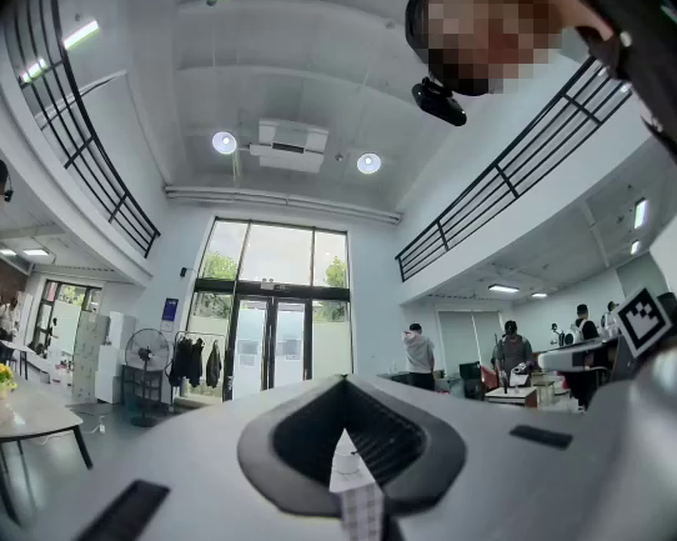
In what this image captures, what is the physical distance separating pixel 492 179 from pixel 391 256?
2.90 m

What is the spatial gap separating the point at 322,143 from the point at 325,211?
1637 mm

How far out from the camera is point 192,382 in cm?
237.0

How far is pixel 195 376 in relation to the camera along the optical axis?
7.992 ft

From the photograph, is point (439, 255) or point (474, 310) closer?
point (439, 255)

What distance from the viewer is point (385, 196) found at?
533.9cm

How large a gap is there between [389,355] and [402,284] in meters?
1.65

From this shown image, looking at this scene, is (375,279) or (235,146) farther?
(375,279)

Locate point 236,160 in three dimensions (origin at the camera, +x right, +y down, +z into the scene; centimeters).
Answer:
(-226.6, -248.9, 362.9)

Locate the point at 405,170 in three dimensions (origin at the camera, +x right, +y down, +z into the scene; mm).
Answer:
(1740, -2644, 4514)

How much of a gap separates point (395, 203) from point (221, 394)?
585.1cm

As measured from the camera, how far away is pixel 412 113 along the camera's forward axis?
3.31m

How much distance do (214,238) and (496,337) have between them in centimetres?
847.8

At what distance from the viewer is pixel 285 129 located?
3.19 metres

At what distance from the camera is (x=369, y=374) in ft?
11.37

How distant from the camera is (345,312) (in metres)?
4.13

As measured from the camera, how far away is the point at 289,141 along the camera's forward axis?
306.5cm

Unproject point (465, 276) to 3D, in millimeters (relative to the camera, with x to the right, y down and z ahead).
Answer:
(2580, 103, 3414)

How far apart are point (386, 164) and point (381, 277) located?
2943mm

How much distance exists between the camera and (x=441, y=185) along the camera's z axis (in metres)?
3.56
